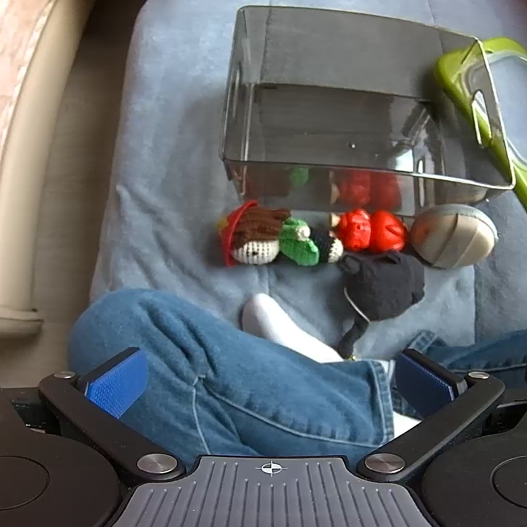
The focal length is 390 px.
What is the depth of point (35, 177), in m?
0.73
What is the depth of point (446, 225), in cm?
38.6
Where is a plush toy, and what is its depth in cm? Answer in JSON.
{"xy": [250, 230], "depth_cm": 40.1}
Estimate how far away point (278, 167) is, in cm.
33.8
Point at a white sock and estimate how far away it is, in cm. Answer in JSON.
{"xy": [265, 319], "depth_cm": 41.6}
